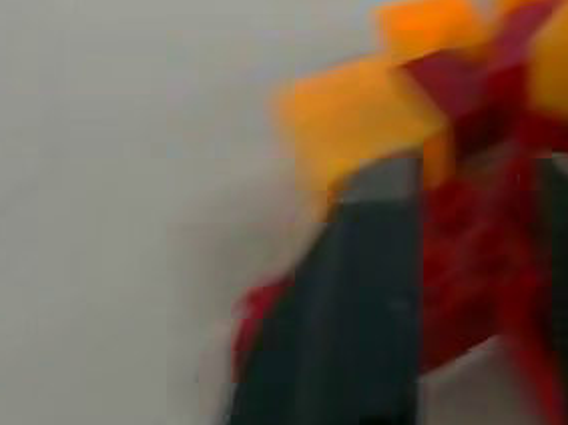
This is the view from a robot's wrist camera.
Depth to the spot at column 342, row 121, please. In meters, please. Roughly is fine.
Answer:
0.19 meters
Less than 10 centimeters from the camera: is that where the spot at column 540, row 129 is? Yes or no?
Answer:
no
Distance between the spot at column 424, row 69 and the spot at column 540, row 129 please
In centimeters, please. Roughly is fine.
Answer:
4 centimeters
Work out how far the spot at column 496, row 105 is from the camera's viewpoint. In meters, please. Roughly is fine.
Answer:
0.18 meters
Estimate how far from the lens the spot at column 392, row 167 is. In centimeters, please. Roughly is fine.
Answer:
9 centimeters
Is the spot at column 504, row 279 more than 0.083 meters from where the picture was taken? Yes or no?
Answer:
yes
